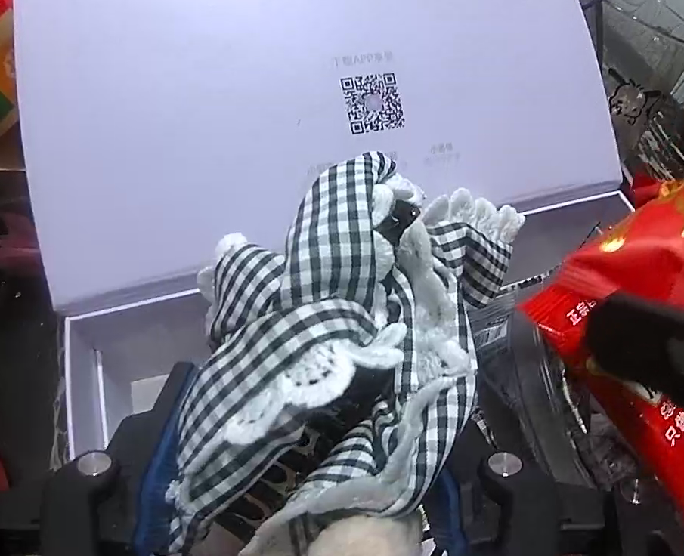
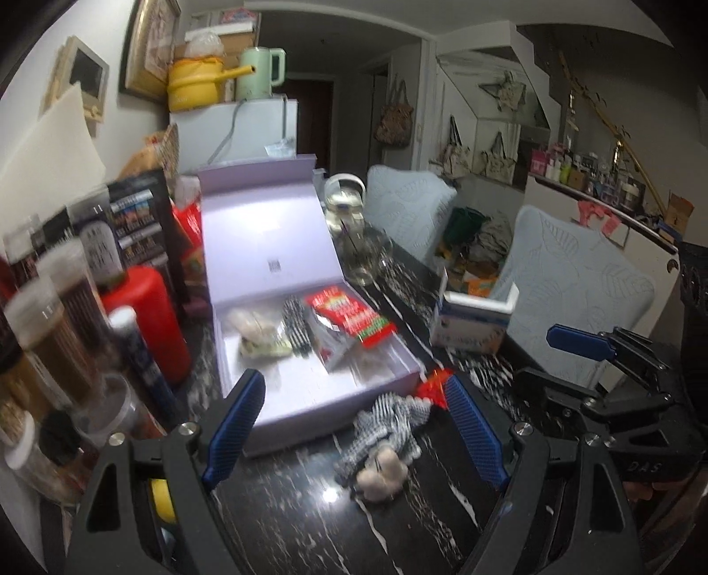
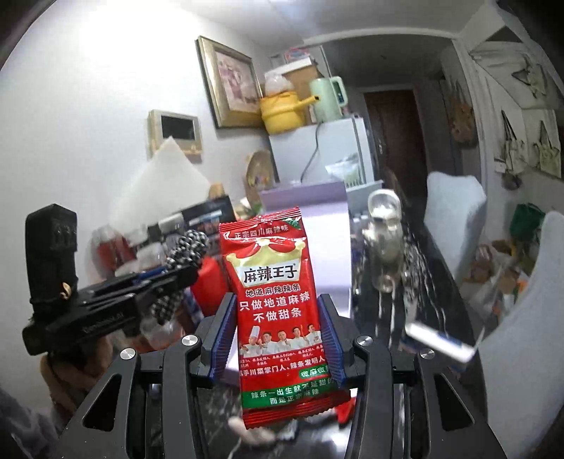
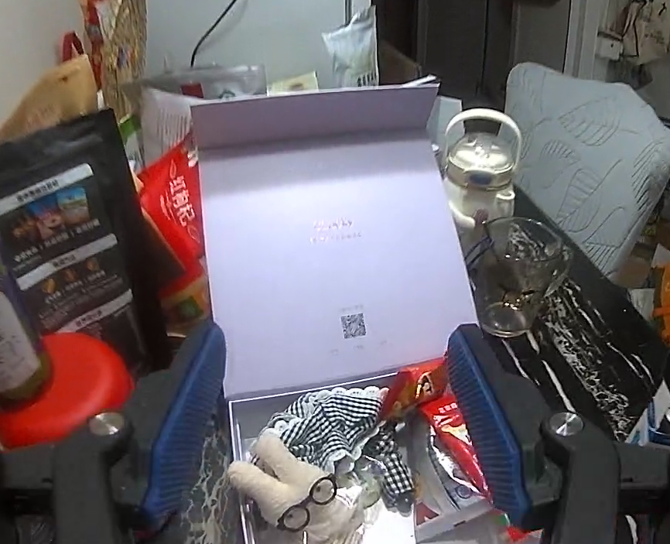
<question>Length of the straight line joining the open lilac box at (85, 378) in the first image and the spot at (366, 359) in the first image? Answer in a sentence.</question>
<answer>Measured point to point, the open lilac box at (85, 378) in the first image and the spot at (366, 359) in the first image are 0.099 m apart.</answer>
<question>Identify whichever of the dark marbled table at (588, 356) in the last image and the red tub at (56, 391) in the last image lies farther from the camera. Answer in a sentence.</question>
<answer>Of the dark marbled table at (588, 356) in the last image and the red tub at (56, 391) in the last image, the camera is farther from the dark marbled table.</answer>
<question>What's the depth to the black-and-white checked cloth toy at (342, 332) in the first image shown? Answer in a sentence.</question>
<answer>The black-and-white checked cloth toy at (342, 332) in the first image shown is at a depth of 0.078 m.</answer>
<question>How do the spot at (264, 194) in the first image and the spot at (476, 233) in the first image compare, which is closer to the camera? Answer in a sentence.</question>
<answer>In the depth comparison of the spot at (264, 194) in the first image and the spot at (476, 233) in the first image, the closer one is the spot at (476, 233) in the first image.</answer>
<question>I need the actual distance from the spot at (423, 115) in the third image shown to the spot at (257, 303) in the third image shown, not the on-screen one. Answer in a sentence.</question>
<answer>Measured point to point, the spot at (423, 115) in the third image shown and the spot at (257, 303) in the third image shown are 4.022 m apart.</answer>
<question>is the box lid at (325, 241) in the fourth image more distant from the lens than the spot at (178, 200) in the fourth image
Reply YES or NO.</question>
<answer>NO</answer>
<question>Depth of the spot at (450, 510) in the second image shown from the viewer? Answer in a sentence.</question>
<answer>The spot at (450, 510) in the second image shown appears at a camera distance of 0.203 m.</answer>
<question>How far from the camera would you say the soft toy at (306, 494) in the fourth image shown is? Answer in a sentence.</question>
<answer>The soft toy at (306, 494) in the fourth image shown is at a depth of 0.286 m.</answer>
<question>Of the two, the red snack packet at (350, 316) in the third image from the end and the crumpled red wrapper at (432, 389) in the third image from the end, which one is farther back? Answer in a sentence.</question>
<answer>Between the red snack packet at (350, 316) in the third image from the end and the crumpled red wrapper at (432, 389) in the third image from the end, the one lying at greater depth is the red snack packet.</answer>
